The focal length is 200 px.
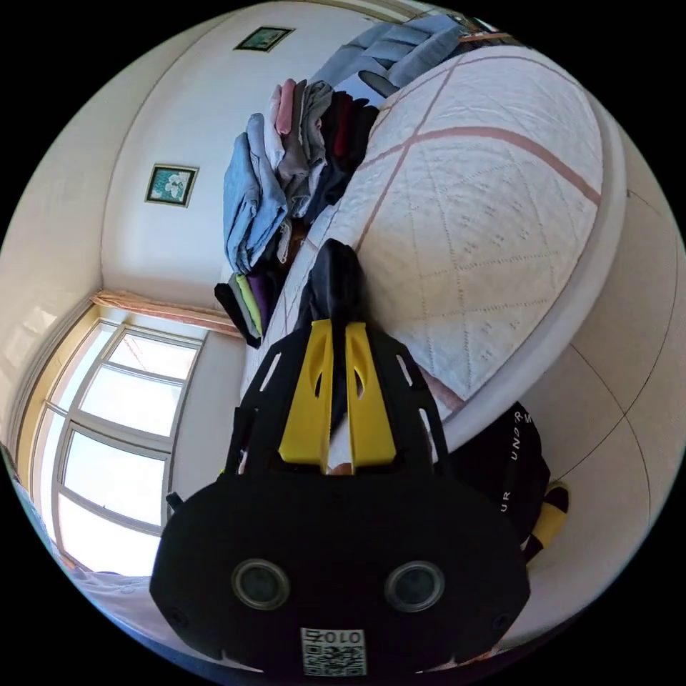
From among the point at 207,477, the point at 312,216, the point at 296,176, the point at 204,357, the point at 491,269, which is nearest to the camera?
the point at 491,269

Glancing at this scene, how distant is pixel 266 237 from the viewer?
0.47 m

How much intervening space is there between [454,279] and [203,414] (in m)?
1.98

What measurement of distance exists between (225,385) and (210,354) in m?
0.46

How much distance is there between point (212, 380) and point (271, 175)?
6.436 feet

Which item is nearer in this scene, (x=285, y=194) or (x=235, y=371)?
(x=285, y=194)

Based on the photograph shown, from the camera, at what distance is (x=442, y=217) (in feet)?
0.38

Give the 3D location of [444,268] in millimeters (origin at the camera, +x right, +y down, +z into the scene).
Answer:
(67, -54, 118)

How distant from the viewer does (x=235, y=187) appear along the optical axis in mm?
353

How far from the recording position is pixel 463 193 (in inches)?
3.89

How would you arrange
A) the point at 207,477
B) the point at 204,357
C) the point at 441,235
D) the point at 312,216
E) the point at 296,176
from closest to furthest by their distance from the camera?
the point at 441,235 < the point at 296,176 < the point at 312,216 < the point at 207,477 < the point at 204,357

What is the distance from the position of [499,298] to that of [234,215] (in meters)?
0.54

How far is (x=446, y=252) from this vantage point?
0.377 ft

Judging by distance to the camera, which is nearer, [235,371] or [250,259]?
[250,259]

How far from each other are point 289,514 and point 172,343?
2.82 m

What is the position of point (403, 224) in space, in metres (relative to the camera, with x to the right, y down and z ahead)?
(0.052, -0.109, 0.150)

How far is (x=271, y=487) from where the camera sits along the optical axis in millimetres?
46

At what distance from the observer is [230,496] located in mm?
42

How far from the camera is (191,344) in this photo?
6.727ft

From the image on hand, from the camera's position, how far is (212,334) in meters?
2.12

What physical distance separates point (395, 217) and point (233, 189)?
1.585 ft

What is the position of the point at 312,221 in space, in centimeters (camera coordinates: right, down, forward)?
(-9.5, -38.7, 52.6)

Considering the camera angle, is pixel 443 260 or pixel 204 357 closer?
pixel 443 260
